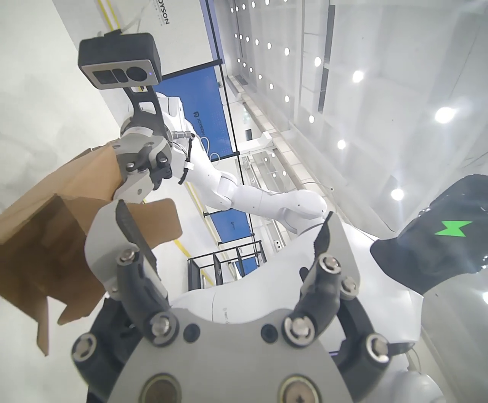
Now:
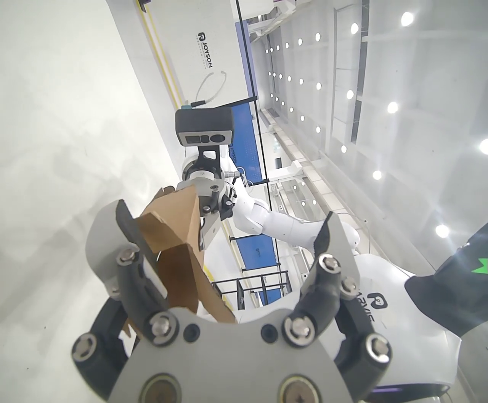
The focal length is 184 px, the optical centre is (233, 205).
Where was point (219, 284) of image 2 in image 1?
[196, 260]
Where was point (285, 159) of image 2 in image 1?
[255, 130]
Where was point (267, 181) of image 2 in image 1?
[237, 153]
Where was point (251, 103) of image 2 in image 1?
[216, 67]
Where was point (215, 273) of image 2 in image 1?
[191, 249]
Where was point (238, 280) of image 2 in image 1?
[214, 254]
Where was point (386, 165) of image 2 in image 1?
[350, 134]
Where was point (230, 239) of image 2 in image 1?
[204, 214]
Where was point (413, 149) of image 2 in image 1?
[375, 118]
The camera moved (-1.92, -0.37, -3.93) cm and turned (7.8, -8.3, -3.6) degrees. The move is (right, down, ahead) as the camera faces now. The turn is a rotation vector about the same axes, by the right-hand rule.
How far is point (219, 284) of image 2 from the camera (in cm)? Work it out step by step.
Match in image 1: (196, 260)
Lens distortion: small
Corrected for the turn = (196, 260) rotated by (-7.8, 8.3, 3.6) degrees = (218, 285)
Shift in x = 218 - 219 = -1 px, too small to triangulate
Depth by eye: about 288.4 cm
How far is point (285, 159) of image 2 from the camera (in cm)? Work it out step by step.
Match in image 1: (255, 130)
Lens distortion: small
Corrected for the turn = (255, 130) rotated by (-7.8, 8.3, 3.6) degrees = (285, 158)
Shift in y = 158 - 159 = -1 px, too small to triangulate
Depth by eye: about 684.0 cm
